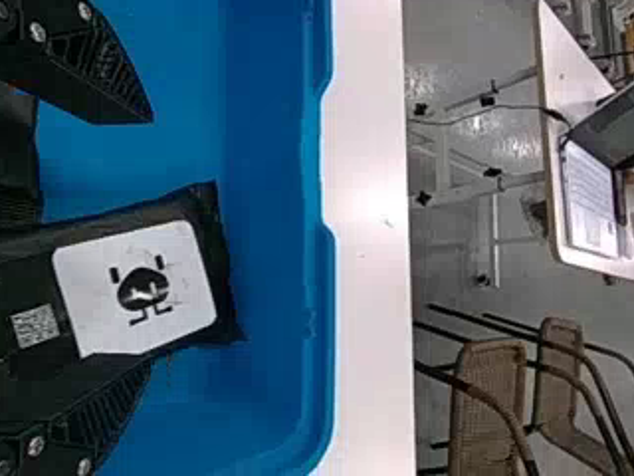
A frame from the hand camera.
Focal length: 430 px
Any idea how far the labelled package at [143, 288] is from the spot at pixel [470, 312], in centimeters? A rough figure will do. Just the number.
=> 205
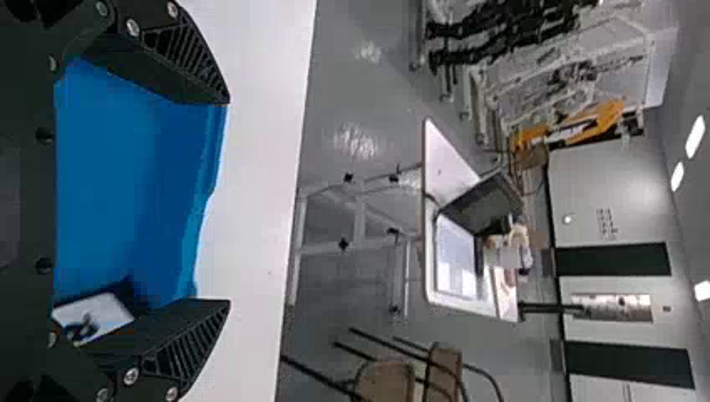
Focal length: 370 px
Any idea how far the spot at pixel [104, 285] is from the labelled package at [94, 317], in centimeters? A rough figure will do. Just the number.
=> 5
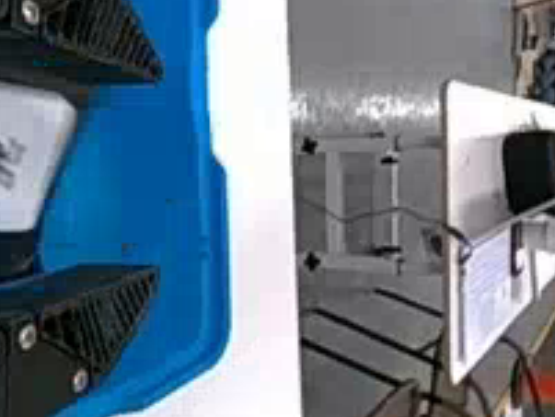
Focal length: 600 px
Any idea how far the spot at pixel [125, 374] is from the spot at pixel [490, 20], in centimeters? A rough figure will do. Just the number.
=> 390
